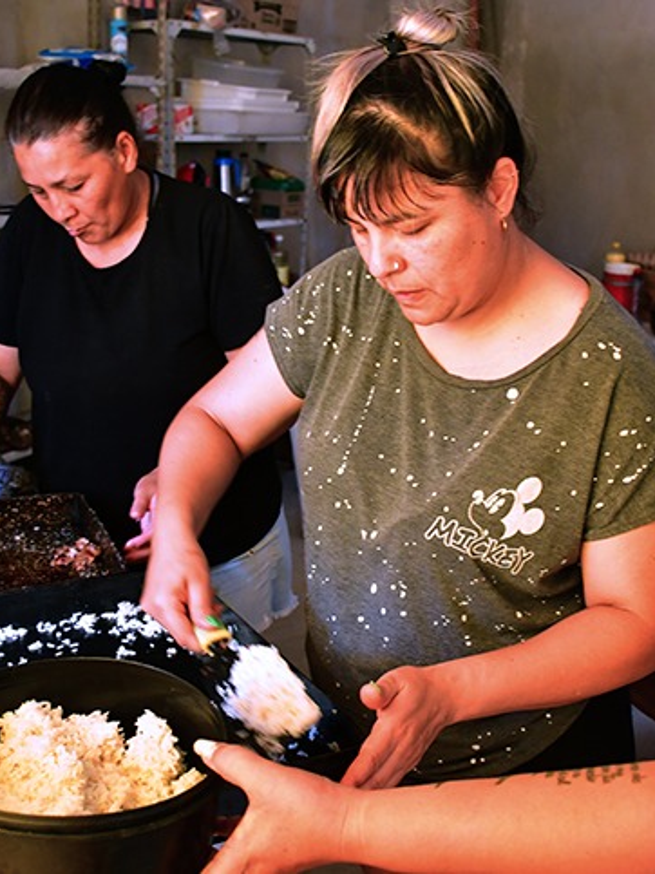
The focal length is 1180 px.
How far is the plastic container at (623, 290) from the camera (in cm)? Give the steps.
Endpoints: (630, 262), (630, 313)
Actual size ≈ 22.5 cm
Size in pixels = 313 - 262 = 51 px
Depth = focal length × actual size / size in pixels = 1180 × 22.5 / 51 = 520.6 cm
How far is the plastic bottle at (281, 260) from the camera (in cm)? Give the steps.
Endpoints: (273, 233), (288, 286)
Actual size ≈ 27.1 cm
Size in pixels = √((288 - 273)² + (286 - 233)²) = 55 px
Depth = focal length × actual size / size in pixels = 1180 × 27.1 / 55 = 581.4 cm
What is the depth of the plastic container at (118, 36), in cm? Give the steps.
Endpoints: (119, 5), (119, 58)
Actual size ≈ 22.5 cm
Size in pixels = 58 - 5 = 53 px
Depth = focal length × actual size / size in pixels = 1180 × 22.5 / 53 = 500.9 cm
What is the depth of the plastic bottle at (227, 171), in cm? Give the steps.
Endpoints: (225, 150), (229, 196)
Actual size ≈ 22.0 cm
Size in pixels = √((229 - 225)² + (196 - 150)²) = 46 px
Depth = focal length × actual size / size in pixels = 1180 × 22.0 / 46 = 564.3 cm
